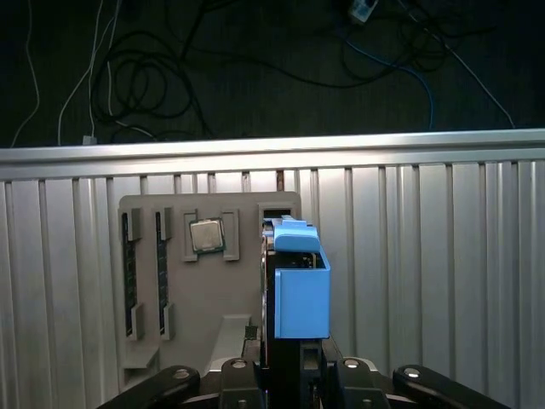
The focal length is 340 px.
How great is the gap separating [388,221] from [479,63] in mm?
1170

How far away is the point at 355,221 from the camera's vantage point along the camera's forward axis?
397 millimetres

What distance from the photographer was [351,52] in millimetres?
1213

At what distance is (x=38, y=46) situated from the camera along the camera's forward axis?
121.8cm

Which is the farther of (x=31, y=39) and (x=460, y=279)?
(x=31, y=39)

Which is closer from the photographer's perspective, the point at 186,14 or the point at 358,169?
the point at 358,169

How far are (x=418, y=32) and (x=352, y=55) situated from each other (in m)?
0.254

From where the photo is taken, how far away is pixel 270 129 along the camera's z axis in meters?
1.219

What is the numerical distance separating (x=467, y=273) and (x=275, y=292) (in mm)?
371

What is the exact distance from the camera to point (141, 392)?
0.093m

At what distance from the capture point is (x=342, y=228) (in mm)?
397

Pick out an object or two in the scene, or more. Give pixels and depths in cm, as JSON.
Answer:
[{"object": "tray", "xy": [222, 298], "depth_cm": 38.9}, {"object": "silver chip", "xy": [205, 236], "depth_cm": 37.4}, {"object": "disk", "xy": [300, 285], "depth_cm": 11.4}]

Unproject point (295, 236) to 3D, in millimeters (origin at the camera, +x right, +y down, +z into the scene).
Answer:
(9, 10, 124)

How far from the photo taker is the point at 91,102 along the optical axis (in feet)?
3.997

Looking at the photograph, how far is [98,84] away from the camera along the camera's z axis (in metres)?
1.216

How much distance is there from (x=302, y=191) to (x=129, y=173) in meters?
0.203

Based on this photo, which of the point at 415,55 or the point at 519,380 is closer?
the point at 519,380

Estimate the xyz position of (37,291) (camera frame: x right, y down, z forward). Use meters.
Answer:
(-0.279, 0.098, 0.394)
